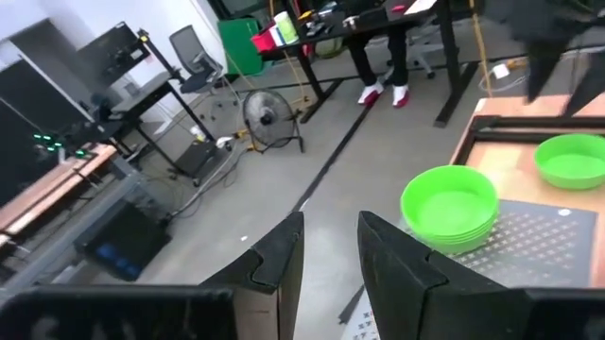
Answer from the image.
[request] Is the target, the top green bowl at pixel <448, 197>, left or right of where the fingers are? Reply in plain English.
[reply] To line up with the top green bowl at pixel <448, 197>, the gripper must shift right.
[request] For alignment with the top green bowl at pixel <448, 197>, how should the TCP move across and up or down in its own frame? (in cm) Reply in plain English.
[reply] To center the top green bowl at pixel <448, 197> on the tool axis, the gripper moves 20.5 cm right and 13.6 cm down.
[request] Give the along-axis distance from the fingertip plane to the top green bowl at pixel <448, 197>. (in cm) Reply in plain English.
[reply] To be level with the top green bowl at pixel <448, 197>, the gripper must still advance 32.4 cm.
